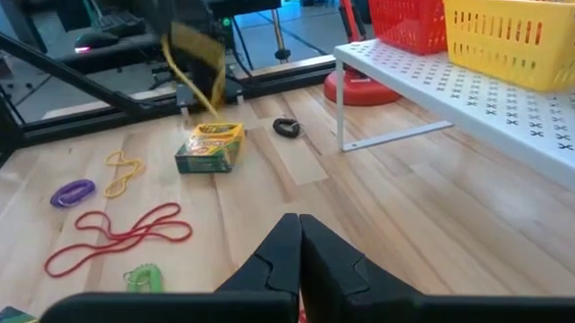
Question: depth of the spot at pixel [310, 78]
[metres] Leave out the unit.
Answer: 0.678

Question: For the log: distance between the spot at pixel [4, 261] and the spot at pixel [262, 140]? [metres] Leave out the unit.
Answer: 0.345

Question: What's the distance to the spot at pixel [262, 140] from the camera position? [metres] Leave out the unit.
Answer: 0.506

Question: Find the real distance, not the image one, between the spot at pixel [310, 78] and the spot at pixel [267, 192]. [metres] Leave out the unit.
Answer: 0.357

